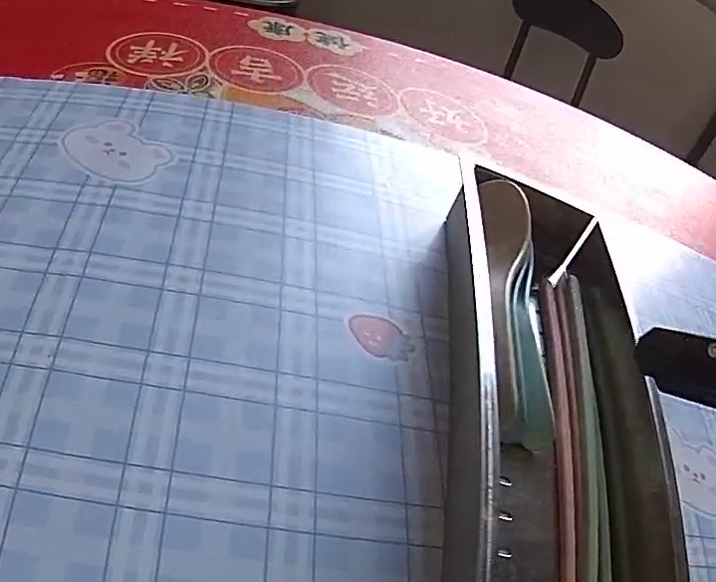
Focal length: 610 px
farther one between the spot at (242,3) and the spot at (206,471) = the spot at (242,3)
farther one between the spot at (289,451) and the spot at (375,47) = the spot at (375,47)
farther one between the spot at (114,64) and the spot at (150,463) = the spot at (114,64)
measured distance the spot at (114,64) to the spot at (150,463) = 0.312 meters
